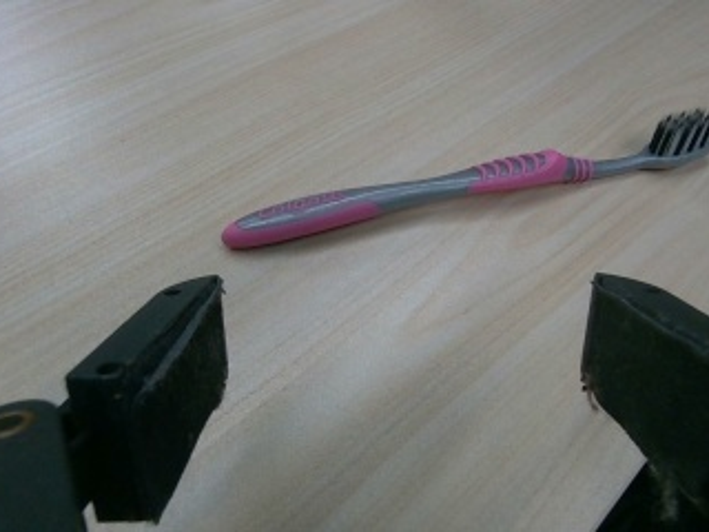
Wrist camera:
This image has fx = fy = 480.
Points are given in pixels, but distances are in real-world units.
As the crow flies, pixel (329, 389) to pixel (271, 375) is 16 mm.
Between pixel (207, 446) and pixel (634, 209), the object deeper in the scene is pixel (634, 209).
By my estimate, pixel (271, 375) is 128 mm from the camera.
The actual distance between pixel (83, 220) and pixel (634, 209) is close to 186 mm.
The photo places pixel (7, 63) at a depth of 187 mm.
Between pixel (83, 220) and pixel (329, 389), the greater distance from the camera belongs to pixel (83, 220).
